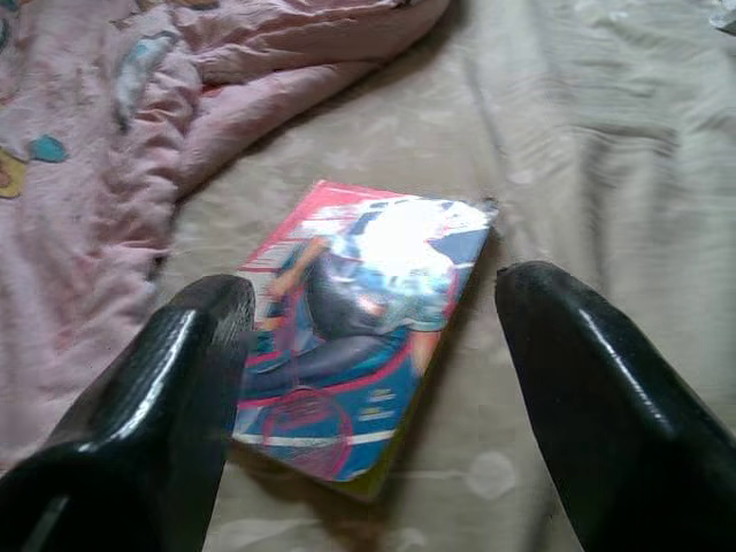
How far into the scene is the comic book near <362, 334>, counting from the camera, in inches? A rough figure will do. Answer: 9
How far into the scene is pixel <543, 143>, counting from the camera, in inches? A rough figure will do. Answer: 14
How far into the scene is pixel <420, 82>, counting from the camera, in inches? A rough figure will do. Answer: 18
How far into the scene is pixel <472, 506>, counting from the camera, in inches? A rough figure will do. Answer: 7
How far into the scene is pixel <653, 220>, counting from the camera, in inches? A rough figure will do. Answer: 11
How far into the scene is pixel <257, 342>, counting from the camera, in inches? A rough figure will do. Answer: 10
